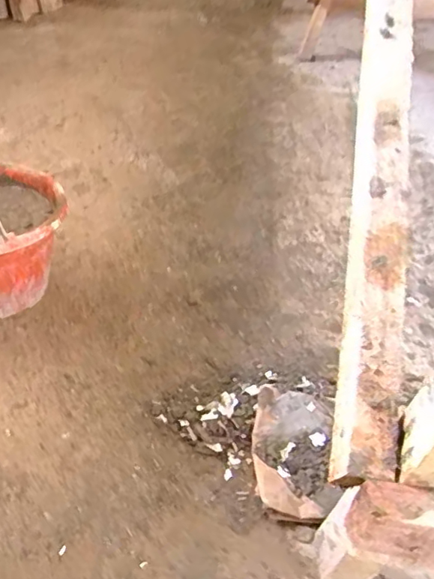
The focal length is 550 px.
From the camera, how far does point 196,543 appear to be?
0.567 m

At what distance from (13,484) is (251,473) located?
277 mm

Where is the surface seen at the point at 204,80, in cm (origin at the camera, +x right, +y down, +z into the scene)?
(-5.1, -64.5, 176.0)

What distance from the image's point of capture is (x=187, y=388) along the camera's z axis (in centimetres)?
72.1

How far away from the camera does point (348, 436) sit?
46.6cm

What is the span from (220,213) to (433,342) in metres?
0.465

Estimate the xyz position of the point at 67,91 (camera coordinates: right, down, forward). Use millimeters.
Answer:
(-425, -549, 1517)

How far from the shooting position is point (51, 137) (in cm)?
128.7

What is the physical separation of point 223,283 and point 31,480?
45.8 centimetres

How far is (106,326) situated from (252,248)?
1.054 feet

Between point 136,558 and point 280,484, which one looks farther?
point 280,484

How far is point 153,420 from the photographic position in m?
0.682

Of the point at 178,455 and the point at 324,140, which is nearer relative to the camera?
the point at 178,455

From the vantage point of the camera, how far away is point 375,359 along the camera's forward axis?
1.594 feet

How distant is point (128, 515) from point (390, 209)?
41.2cm

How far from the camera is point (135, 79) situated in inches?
67.31

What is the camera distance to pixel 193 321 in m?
0.841

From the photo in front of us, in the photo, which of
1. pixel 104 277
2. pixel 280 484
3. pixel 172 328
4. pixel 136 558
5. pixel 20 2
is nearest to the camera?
pixel 136 558

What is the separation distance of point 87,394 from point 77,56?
1.525 m

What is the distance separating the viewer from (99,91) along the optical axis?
154.9 cm

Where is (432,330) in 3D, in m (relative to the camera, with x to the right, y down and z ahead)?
(0.304, 0.063, 0.847)

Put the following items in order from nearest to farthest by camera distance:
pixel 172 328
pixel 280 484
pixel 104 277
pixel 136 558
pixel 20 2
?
pixel 136 558 < pixel 280 484 < pixel 172 328 < pixel 104 277 < pixel 20 2

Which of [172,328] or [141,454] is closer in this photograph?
[141,454]
